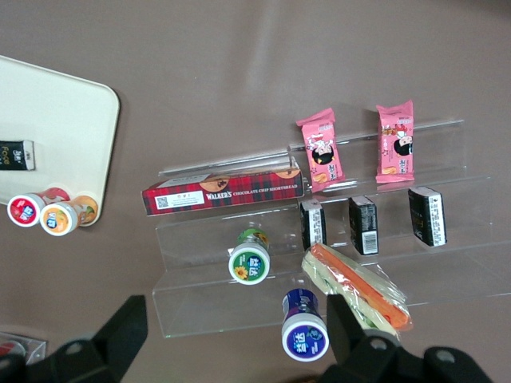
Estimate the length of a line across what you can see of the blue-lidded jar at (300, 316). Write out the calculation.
Real size ≈ 9.3 cm
Edge pixels: (295, 288), (309, 361)
Size in the image = √((309 − 295)² + (361 − 288)²) = 74 px
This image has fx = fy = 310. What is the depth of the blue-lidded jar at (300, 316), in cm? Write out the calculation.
Depth = focal length × real size / size in the image = 310 × 9.3 / 74 = 39.0 cm
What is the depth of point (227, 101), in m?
0.54
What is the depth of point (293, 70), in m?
0.52
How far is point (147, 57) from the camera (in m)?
0.53
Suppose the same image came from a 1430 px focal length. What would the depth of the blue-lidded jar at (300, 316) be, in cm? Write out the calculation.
Depth = focal length × real size / size in the image = 1430 × 9.3 / 74 = 179.7 cm
